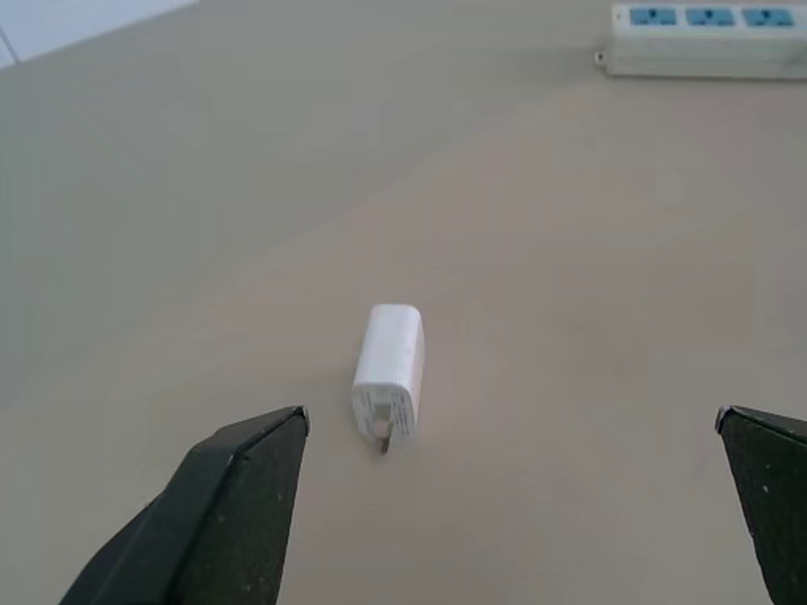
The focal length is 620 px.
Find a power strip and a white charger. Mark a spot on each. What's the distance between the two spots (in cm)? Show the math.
Power strip: pixel (659, 40), depth ~ 42.4 cm
White charger: pixel (391, 365), depth ~ 22.3 cm
Difference across the image ~ 28.4 cm
Depth difference = 42.4 - 22.3 = 20.1 cm
Total distance = sqrt(difference across the image**2 + depth difference**2) = sqrt(28.4**2 + 20.1**2) = 34.8 cm
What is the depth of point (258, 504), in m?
0.079
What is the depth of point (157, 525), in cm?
6.4
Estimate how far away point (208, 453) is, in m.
0.074
